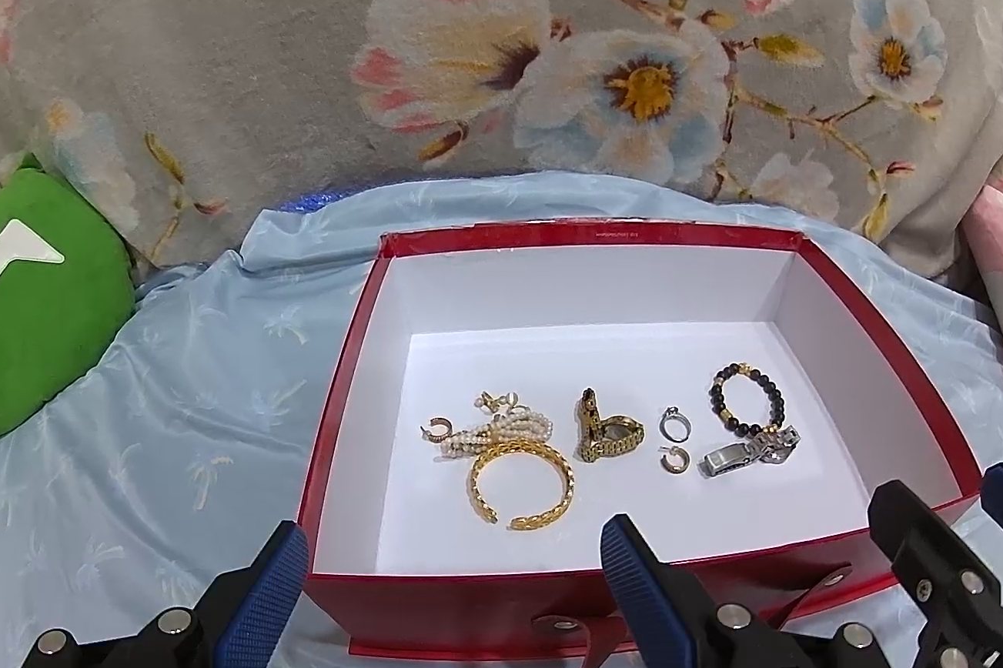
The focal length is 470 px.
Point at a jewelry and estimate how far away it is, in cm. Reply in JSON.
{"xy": [603, 439], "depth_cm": 27.5}
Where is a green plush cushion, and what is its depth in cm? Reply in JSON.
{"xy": [47, 320], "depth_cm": 37.3}
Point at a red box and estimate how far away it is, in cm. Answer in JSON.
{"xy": [543, 310], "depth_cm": 35.3}
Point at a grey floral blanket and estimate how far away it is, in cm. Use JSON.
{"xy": [269, 42], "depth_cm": 30.8}
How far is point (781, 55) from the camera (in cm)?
27.4
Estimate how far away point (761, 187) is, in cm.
40.5
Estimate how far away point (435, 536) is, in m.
0.25
